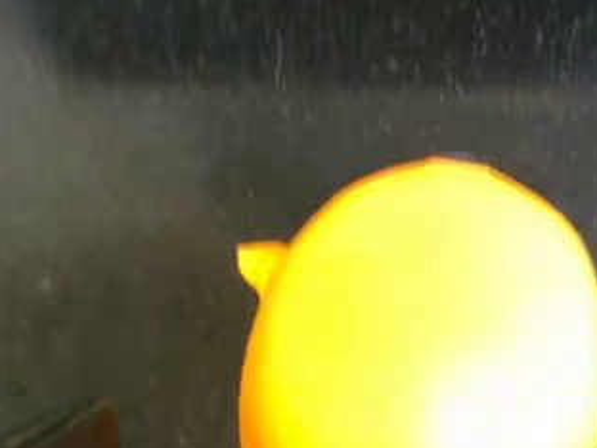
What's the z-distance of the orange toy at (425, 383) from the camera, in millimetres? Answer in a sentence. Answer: From the viewpoint of this photo, the orange toy at (425, 383) is 77mm away.
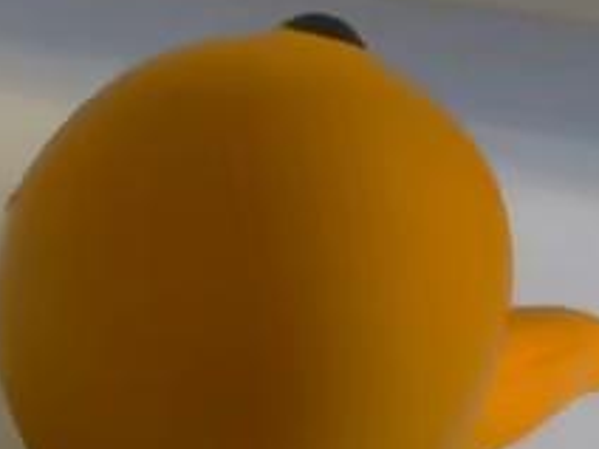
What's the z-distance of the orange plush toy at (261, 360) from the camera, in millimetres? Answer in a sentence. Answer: From the viewpoint of this photo, the orange plush toy at (261, 360) is 79mm away.
